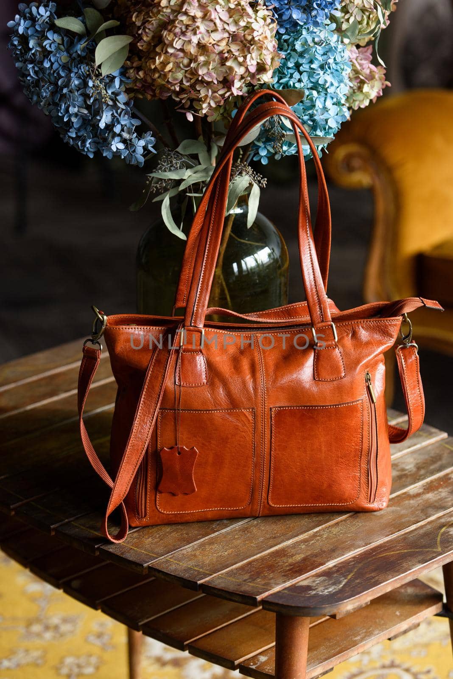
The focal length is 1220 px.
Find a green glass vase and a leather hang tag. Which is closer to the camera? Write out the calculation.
Green glass vase: at (234, 266), depth ≈ 169.6 cm
Leather hang tag: at (177, 470), depth ≈ 148.6 cm
Compare the depths: 148.6 < 169.6
Closer to the camera: leather hang tag
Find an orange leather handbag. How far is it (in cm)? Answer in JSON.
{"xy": [251, 383], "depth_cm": 148.8}
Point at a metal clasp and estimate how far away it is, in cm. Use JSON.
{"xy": [96, 329], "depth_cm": 149.3}
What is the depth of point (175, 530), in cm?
152.5
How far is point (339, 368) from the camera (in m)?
1.500
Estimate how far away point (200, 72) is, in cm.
148.1
